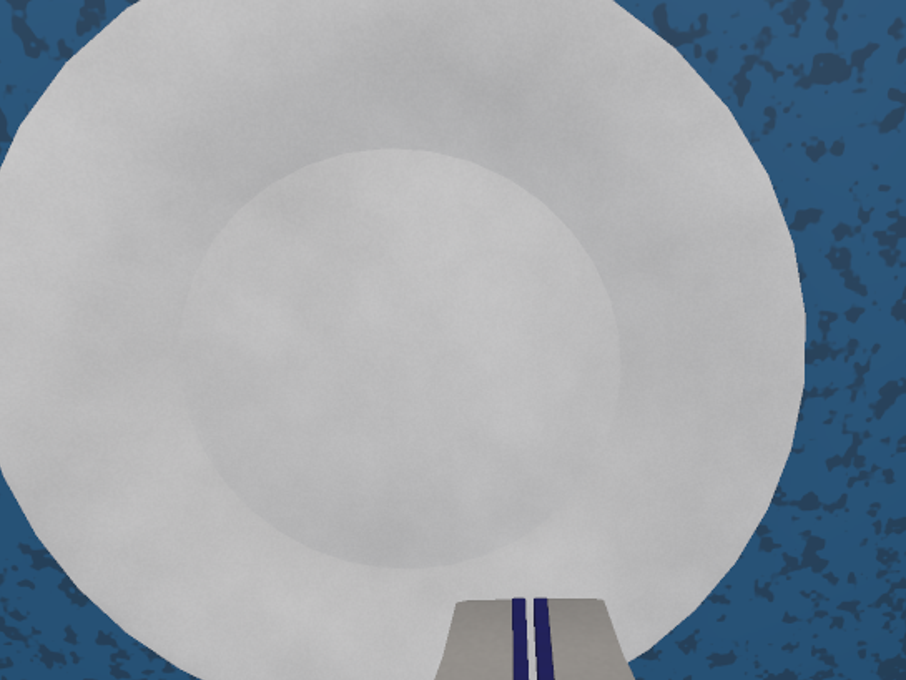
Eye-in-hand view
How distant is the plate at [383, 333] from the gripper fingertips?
5.5 in
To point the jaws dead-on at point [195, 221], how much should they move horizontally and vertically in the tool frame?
left: 3.3 in, then up: 1.2 in
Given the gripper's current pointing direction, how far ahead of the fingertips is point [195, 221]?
5.1 in
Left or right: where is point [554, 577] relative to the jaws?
right
